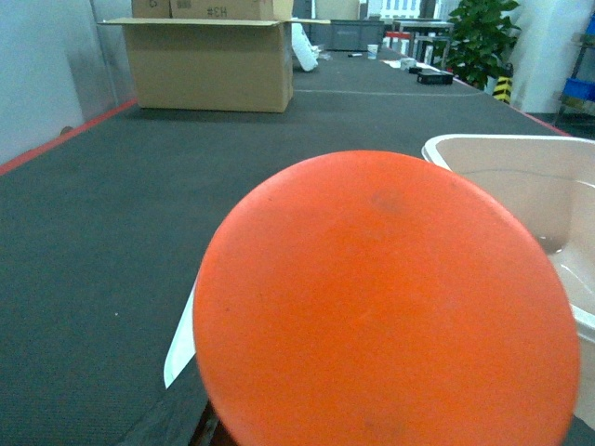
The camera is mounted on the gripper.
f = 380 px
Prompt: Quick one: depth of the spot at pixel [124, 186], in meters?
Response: ~0.690 m

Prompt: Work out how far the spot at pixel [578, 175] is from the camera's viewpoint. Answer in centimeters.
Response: ~45.6 cm

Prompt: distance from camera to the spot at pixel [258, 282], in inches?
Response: ~2.6 in

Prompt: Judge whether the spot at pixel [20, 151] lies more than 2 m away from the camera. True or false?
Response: false

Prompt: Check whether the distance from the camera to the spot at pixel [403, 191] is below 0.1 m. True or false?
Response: true

